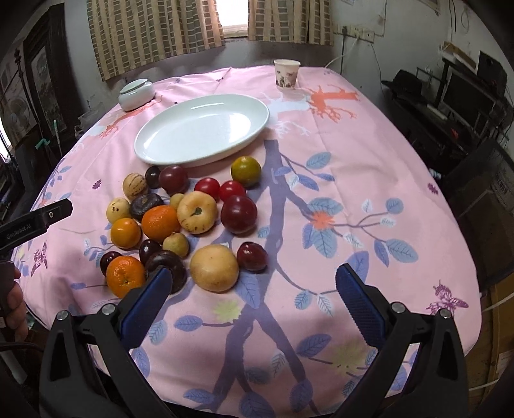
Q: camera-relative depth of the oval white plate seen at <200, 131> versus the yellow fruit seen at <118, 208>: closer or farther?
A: Farther.
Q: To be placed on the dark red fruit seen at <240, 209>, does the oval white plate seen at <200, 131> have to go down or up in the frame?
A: Down.
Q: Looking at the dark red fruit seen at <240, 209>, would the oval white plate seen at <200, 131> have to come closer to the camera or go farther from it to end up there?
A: Closer.
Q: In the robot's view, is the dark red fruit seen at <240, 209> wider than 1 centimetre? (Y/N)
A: Y.
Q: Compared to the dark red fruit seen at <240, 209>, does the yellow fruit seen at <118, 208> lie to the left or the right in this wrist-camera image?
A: Left.
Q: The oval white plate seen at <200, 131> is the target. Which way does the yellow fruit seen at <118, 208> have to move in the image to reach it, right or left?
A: Right.
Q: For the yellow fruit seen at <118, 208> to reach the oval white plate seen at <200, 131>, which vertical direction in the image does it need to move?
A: Up.
